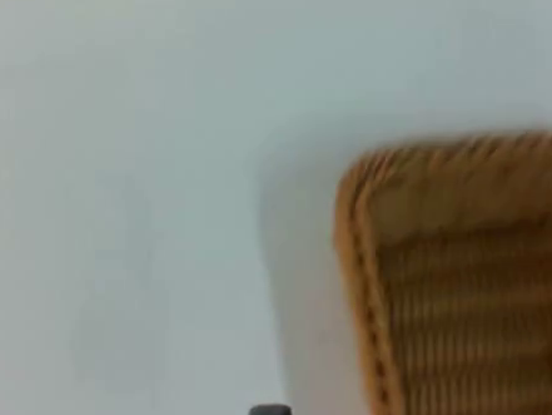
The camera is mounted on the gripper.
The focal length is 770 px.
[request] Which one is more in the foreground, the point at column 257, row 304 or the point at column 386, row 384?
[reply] The point at column 386, row 384.
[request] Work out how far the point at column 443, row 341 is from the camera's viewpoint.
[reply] About 39.9 cm.
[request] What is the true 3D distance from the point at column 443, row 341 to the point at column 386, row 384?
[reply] About 7.4 cm.
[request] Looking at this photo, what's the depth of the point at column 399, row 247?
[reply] About 41.1 cm.
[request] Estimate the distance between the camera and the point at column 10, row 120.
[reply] About 40.3 cm.
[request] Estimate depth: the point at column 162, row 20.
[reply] About 43.7 cm.
